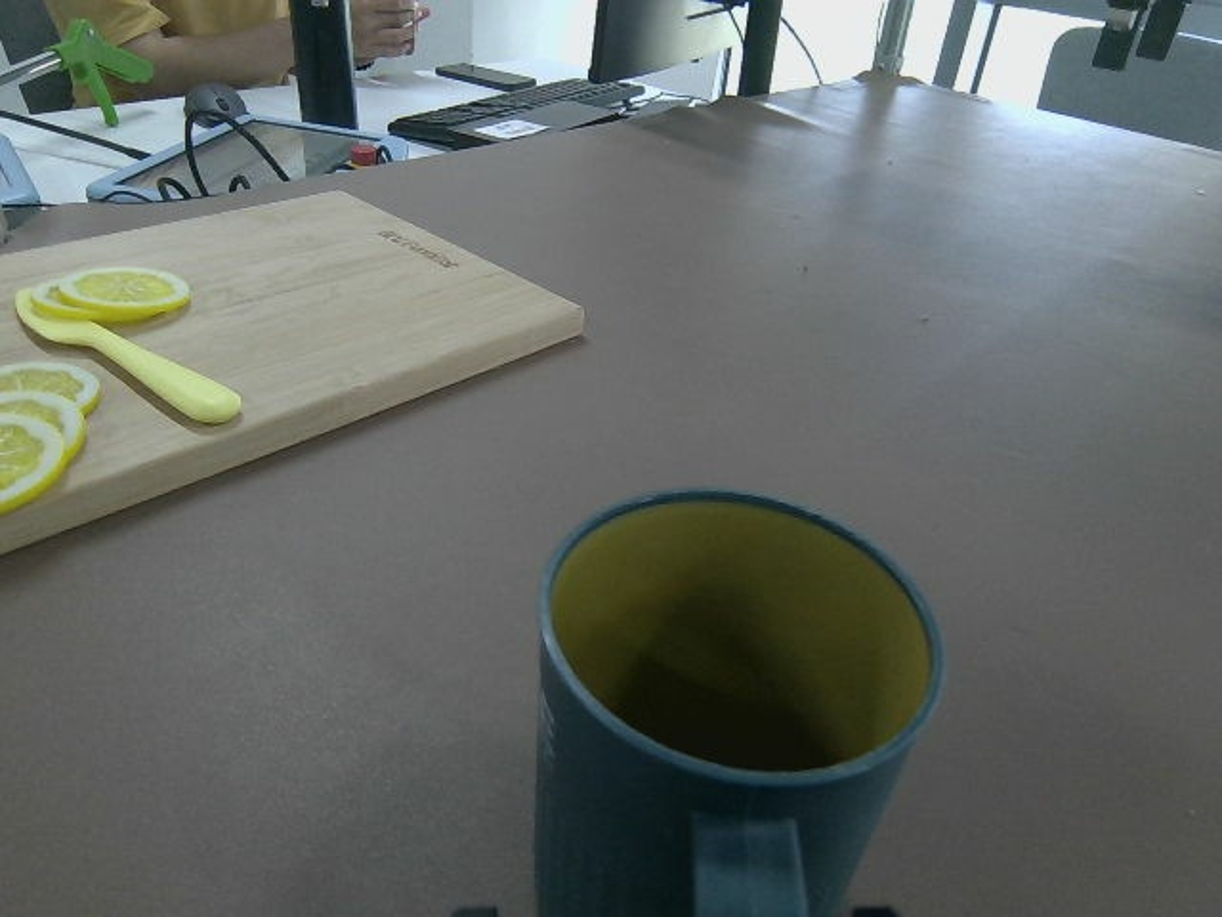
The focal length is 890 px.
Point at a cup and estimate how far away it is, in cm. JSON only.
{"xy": [739, 679], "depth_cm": 22.0}
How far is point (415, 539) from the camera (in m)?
0.34
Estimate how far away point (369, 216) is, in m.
0.57
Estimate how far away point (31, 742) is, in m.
0.25
